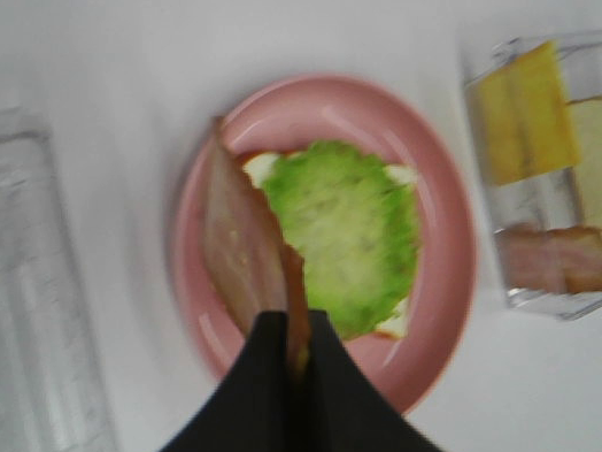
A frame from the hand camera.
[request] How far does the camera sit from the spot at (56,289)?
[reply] Roughly 28.6 centimeters from the viewpoint.
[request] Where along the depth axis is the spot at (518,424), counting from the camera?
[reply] Estimated at 43.9 centimeters.
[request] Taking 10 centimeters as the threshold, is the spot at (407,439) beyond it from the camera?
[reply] No
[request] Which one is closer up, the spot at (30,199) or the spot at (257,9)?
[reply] Pretty sure it's the spot at (30,199).
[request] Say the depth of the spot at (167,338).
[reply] The spot at (167,338) sits about 31.2 centimeters away.
